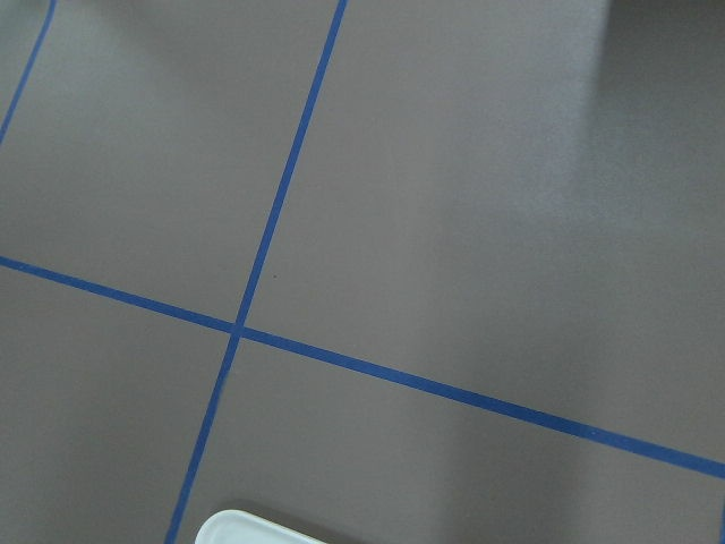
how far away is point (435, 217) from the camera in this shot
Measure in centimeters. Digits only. 45.6
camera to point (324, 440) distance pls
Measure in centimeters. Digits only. 43.8
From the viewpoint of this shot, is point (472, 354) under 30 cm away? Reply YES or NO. NO
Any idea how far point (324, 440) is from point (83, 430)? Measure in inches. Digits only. 9.9
